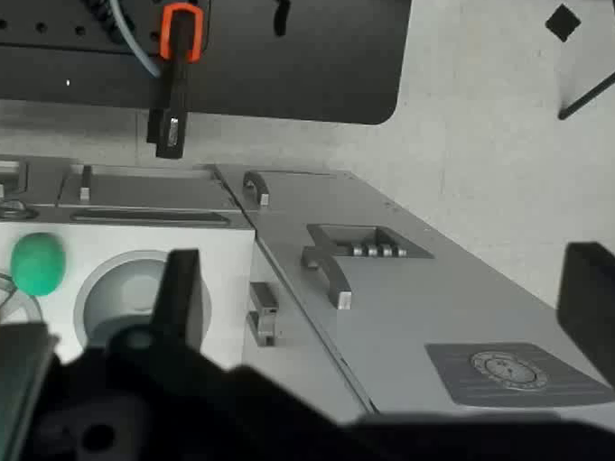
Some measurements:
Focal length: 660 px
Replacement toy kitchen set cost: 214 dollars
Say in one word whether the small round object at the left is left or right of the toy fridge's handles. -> Left
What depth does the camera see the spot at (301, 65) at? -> I'd say 0.52 meters.
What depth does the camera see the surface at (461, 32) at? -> Its depth is about 1.29 meters.
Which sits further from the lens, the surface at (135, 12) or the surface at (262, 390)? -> The surface at (135, 12) is deeper.
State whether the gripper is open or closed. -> The gripper is open.
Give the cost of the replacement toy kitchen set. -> The replacement toy kitchen set costs 214 dollars.
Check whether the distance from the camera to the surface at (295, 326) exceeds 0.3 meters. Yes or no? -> Yes.
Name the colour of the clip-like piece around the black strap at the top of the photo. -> Orange-red
